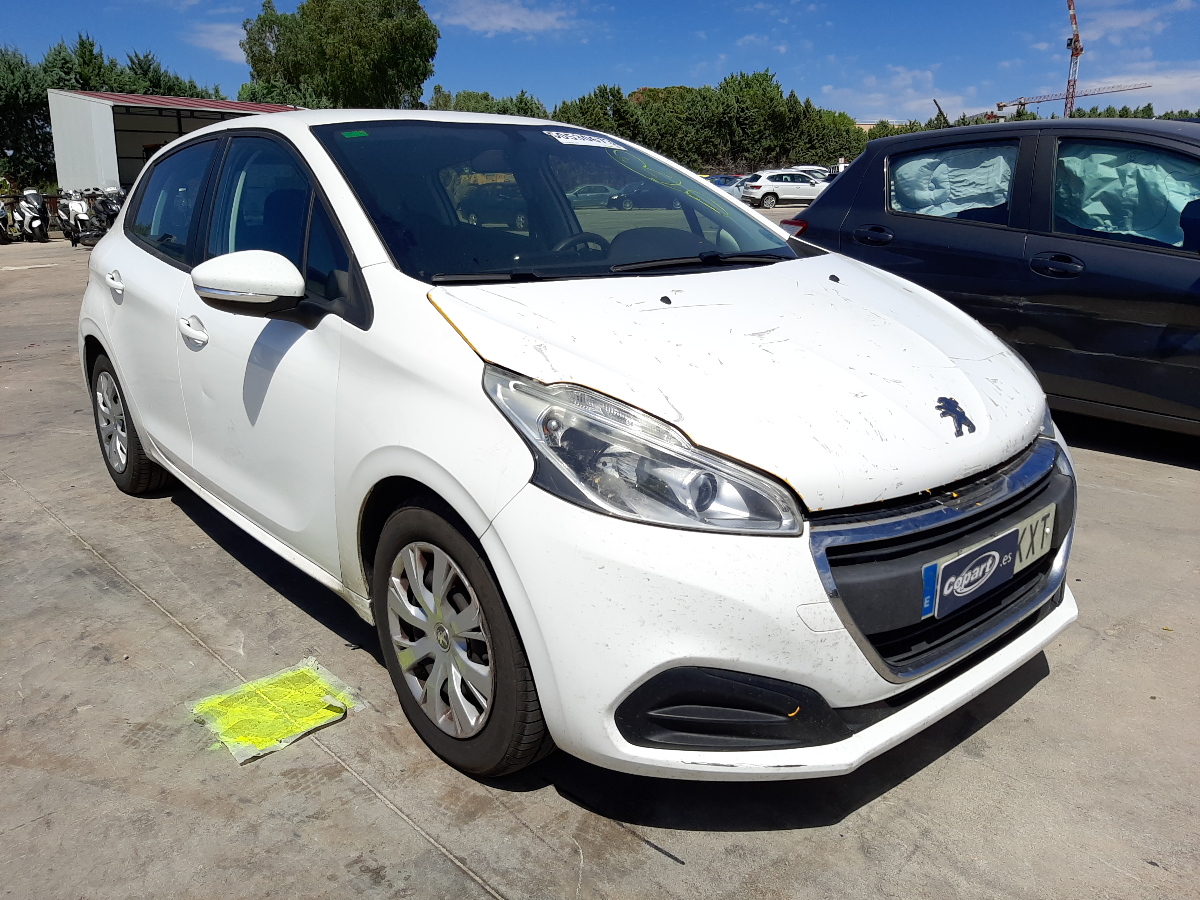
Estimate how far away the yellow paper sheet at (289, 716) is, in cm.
219.8
